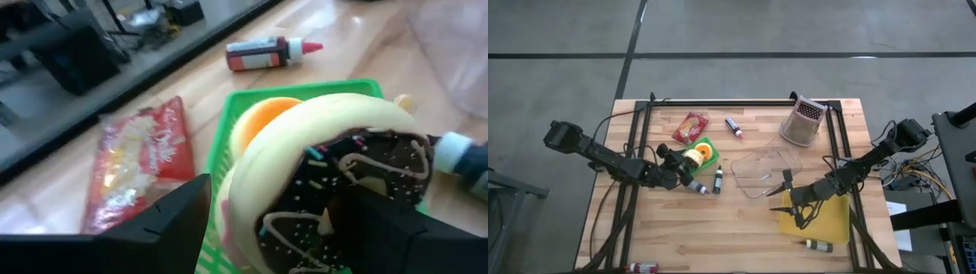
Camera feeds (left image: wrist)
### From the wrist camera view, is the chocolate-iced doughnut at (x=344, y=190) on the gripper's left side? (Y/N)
N

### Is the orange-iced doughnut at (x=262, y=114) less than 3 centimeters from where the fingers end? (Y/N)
N

